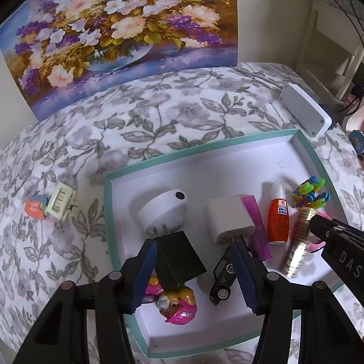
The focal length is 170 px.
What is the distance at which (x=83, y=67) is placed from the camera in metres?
0.297

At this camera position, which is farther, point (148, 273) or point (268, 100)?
point (268, 100)

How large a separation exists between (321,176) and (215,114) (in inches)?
7.70

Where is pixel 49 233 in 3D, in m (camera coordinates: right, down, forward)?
(-0.222, 0.078, 0.214)

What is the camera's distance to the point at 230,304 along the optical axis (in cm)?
15.0

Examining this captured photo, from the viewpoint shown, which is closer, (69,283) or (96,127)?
(69,283)

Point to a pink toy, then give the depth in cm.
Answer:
(184, 309), 12.6 cm

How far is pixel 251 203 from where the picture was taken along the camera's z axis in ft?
0.617

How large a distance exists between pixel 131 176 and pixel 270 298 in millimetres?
207

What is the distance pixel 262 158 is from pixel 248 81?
0.705 ft

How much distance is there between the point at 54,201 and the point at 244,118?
1.080 ft

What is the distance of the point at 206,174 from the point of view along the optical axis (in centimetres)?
22.2

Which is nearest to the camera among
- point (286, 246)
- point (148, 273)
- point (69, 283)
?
point (69, 283)

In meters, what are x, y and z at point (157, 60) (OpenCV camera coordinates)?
(-0.061, -0.284, 0.327)

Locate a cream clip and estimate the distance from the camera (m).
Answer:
[60, 203], 0.208 m

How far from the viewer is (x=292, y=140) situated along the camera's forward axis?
0.753 feet

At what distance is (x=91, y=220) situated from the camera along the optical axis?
0.707 feet

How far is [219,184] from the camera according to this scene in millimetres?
214

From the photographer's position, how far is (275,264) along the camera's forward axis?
0.162 metres

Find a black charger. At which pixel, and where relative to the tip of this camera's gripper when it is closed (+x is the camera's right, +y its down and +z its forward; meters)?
[179, 259], offset (-0.010, 0.026, 0.021)
